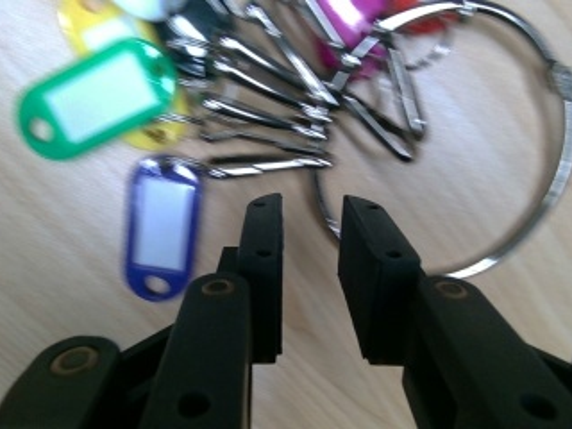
- If the robot collected items in top-down order as shown in the photo, which of the blue tag at pixel (165, 183) or the green tag at pixel (113, 90) would be collected later?
[a] the green tag
[b] the blue tag
- [b] the blue tag
- To push the green tag at pixel (113, 90) off the nearer of the photo's left and right edges, which side of it do I poke, left or right?
[a] left
[b] right
- [b] right
- With the camera held level facing south, which way from centre lies the green tag at pixel (113, 90), west or east?
[a] east
[b] west
- [a] east
